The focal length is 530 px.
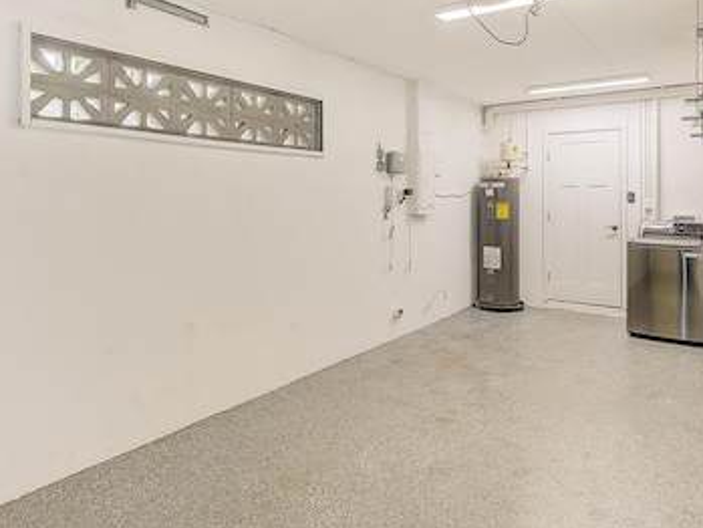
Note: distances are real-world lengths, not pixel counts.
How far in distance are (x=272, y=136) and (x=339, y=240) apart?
1050 mm

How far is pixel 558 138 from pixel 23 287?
18.4 ft

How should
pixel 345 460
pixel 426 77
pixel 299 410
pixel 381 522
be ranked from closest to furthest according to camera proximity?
1. pixel 381 522
2. pixel 345 460
3. pixel 299 410
4. pixel 426 77

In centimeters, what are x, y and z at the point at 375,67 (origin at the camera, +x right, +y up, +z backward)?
(22, 176, -457)

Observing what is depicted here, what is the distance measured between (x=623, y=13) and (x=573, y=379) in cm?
253

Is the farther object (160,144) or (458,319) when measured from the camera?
(458,319)

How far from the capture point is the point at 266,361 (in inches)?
147

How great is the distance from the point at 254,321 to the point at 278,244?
55 centimetres

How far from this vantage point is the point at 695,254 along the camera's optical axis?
4.54 m

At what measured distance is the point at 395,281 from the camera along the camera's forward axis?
16.5 ft

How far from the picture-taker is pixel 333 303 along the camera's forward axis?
4.28 metres

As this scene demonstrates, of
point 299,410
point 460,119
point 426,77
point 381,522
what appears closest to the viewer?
point 381,522

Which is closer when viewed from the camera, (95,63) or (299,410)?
(95,63)

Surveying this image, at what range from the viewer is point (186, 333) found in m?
3.18

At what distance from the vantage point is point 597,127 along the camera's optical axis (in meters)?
5.85

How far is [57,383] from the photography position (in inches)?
103

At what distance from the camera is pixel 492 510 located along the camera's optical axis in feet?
7.57

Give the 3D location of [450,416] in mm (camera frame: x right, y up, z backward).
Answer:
(610, -911, -3285)

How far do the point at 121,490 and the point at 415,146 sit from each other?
3707mm

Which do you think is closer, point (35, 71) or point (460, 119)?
point (35, 71)

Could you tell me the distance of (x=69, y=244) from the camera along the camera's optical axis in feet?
8.54

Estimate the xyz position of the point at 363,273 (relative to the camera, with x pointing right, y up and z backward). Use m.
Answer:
(0.12, -0.06, -4.58)

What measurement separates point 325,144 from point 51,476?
106 inches
